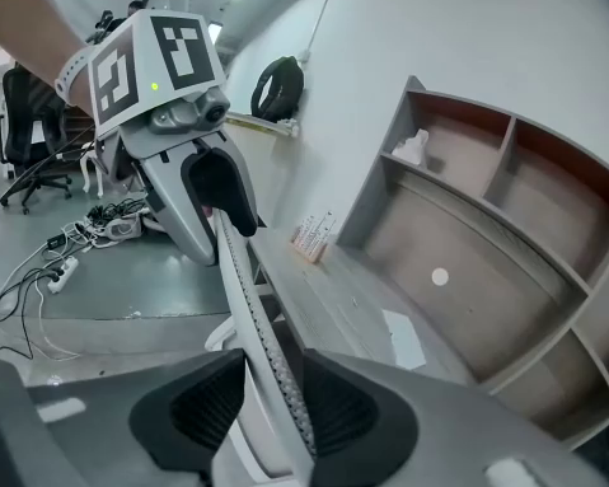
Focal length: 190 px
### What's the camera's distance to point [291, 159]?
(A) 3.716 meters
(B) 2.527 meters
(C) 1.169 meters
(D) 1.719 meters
(C)

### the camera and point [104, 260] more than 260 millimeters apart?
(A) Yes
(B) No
(A)

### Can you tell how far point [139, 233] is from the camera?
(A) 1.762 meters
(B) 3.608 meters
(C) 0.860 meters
(C)

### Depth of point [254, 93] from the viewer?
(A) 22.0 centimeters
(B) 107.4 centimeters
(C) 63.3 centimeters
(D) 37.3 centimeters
(B)

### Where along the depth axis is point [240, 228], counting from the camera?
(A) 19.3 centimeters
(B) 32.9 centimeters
(A)

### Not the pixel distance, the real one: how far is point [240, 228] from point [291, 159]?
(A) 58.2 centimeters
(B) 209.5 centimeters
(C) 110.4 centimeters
(C)

